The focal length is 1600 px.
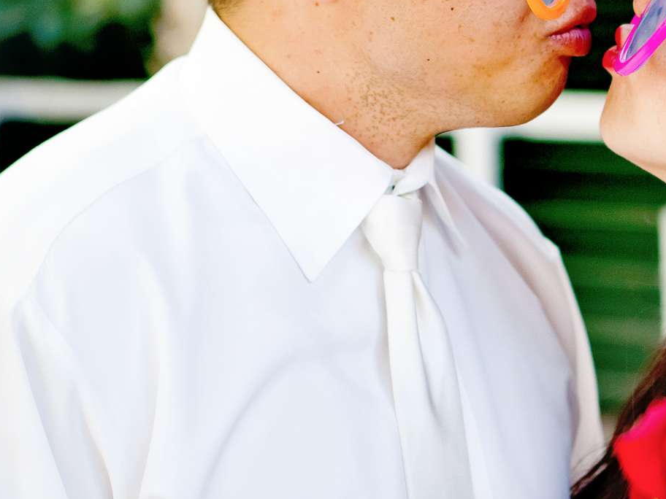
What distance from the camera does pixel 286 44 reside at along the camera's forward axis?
81.2 inches

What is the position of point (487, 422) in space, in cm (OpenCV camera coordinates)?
(20, 22, 206)

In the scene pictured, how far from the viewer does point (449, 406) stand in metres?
1.95

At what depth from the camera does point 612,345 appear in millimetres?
5535

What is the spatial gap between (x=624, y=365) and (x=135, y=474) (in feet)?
13.0

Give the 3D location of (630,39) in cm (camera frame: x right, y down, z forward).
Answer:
(39, -28, 209)

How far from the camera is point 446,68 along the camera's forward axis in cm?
204

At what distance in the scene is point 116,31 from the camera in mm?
6727

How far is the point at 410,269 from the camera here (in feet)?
6.48

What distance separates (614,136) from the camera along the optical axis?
208cm

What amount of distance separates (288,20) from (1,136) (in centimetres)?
495

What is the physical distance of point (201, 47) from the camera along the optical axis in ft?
6.79

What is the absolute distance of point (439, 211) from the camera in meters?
2.25

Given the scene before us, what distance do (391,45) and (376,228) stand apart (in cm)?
24

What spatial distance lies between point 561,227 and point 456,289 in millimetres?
3527

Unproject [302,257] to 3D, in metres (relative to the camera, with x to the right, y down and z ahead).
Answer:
(-0.04, 0.01, 1.93)

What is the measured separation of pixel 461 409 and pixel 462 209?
0.46m
